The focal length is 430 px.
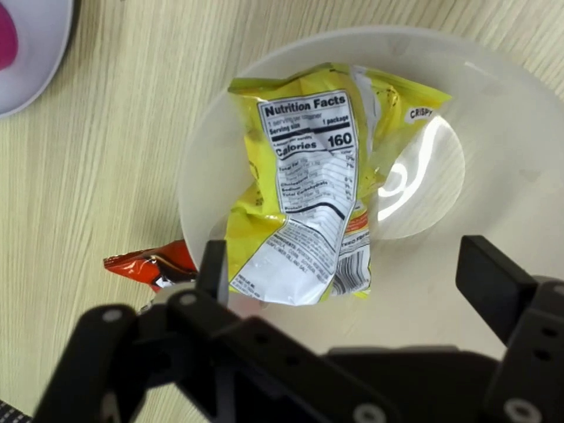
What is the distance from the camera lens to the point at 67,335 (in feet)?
1.606

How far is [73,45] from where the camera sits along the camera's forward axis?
30.9cm

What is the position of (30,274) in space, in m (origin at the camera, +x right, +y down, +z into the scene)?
(-0.275, 0.068, 0.457)

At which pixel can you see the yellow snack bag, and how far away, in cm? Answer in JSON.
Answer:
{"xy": [312, 175], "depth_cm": 22.4}

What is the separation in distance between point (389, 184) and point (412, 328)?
0.392 feet

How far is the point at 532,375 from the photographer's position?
3.23 inches

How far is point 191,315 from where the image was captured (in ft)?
0.354

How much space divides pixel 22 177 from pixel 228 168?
0.839ft

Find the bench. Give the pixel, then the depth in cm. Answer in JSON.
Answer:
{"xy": [117, 153], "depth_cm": 34.3}

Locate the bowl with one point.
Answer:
[553, 175]

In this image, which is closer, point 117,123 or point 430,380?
point 430,380

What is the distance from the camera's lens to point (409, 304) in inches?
12.72

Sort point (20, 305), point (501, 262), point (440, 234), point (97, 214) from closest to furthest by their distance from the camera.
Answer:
point (501, 262) → point (440, 234) → point (97, 214) → point (20, 305)

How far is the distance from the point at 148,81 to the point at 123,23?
4.1 cm

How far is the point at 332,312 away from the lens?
35.0 cm

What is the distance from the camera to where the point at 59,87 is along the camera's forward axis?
33.1cm

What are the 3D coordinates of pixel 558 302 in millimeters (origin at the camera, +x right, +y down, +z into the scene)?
(72, 24, 116)

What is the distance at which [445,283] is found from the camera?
0.307 meters

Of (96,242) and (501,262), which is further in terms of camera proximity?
(96,242)

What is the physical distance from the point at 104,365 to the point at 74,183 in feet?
1.064
